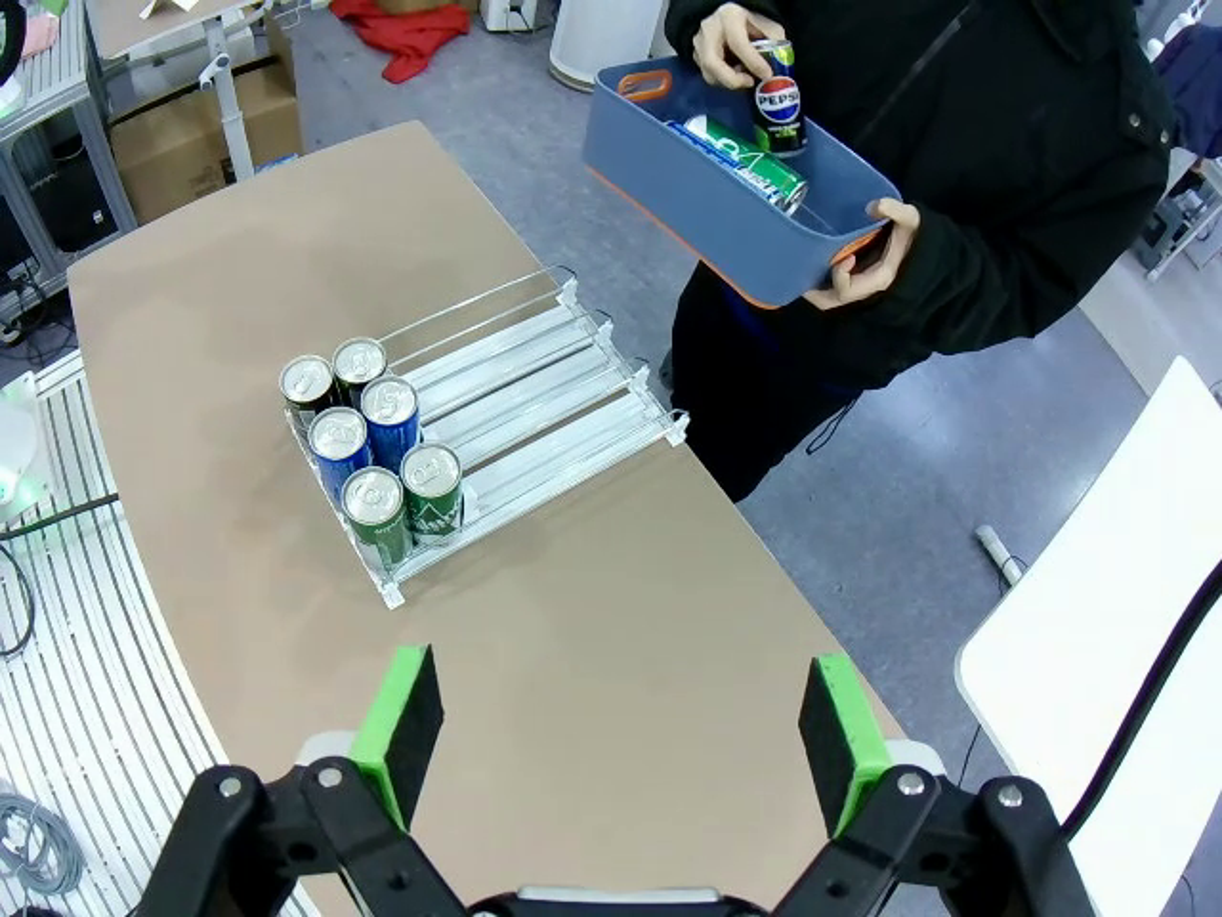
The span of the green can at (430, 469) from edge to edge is 46 mm.
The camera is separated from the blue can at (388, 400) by 584 mm.
